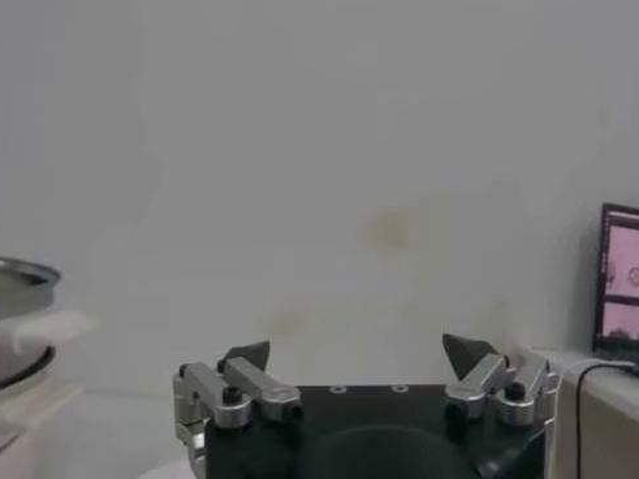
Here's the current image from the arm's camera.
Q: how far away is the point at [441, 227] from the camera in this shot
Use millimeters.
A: 708 mm
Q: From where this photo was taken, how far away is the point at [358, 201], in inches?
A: 27.5 in
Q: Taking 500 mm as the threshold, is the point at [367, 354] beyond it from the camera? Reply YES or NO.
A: YES
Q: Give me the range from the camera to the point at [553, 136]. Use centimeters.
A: 71.4 cm
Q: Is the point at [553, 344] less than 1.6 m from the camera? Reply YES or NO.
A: YES
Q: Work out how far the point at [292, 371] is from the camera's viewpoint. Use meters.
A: 0.701 m
